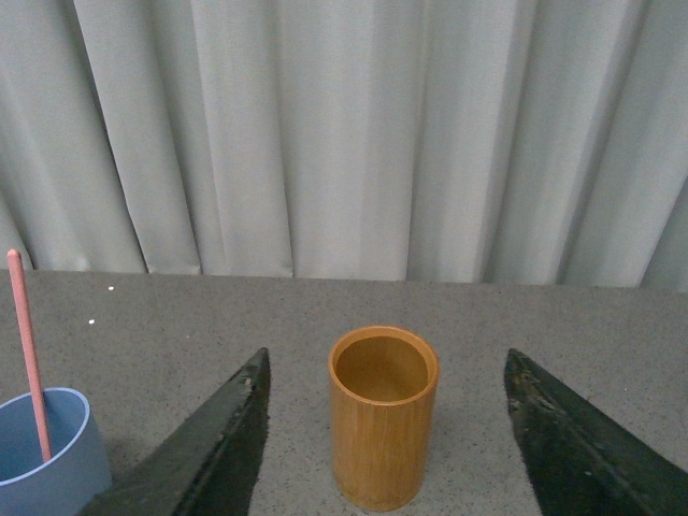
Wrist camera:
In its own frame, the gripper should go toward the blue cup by 190 mm left and 188 mm down.
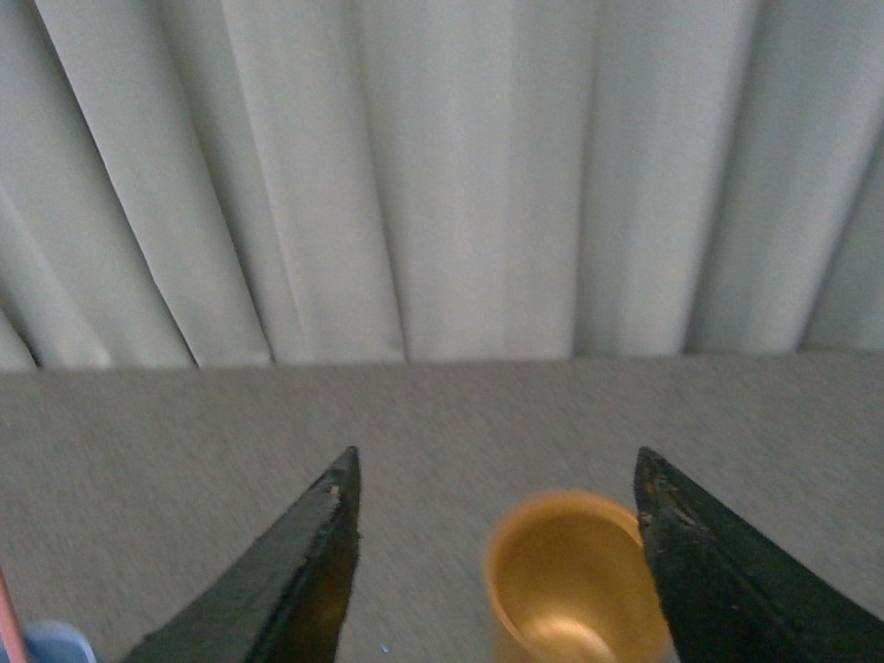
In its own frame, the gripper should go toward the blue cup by 188 mm left and 176 mm down.
